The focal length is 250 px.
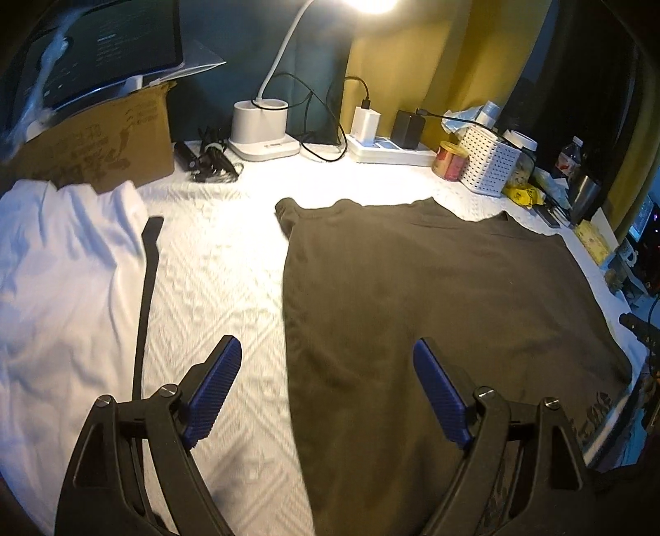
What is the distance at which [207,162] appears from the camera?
0.29 metres

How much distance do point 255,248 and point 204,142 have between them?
257mm

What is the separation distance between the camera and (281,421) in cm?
13.8

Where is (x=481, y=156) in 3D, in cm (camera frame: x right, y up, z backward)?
(27.5, 20.9, -35.7)

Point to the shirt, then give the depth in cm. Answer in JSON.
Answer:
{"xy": [434, 297], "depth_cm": 21.6}

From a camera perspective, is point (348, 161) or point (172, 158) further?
point (348, 161)

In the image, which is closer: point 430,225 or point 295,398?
point 295,398

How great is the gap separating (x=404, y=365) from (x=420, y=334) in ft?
0.11

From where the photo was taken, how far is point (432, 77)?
0.31m

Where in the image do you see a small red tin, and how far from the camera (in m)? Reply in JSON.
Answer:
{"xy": [451, 161], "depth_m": 0.386}

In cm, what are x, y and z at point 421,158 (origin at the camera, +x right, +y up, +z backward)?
(17.7, 21.5, -41.8)

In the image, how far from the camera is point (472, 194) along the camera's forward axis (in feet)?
1.31

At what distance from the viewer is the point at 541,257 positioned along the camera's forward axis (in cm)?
29.5

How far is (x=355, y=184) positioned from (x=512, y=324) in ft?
0.87

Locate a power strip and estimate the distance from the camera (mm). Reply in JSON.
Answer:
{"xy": [391, 152], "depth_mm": 388}

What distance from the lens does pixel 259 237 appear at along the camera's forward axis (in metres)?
0.23

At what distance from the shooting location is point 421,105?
37.3 centimetres

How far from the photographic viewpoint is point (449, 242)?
0.27 meters

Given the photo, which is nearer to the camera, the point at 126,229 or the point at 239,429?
the point at 239,429

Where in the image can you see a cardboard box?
(102, 152)

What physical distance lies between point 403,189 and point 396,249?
0.15m
